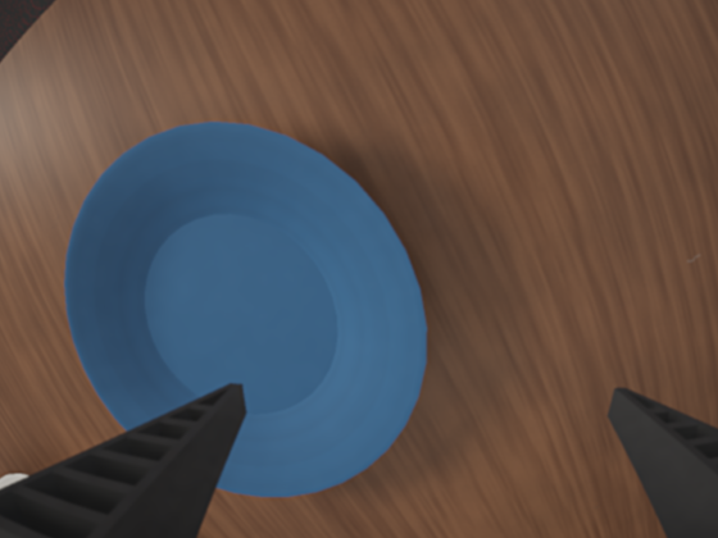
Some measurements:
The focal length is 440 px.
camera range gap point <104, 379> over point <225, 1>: 3.1 cm.
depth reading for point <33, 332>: 21.1 cm.
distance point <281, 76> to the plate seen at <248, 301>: 9.2 cm.
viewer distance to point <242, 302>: 18.1 cm.
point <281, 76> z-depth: 16.0 cm.
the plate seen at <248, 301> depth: 18.0 cm.
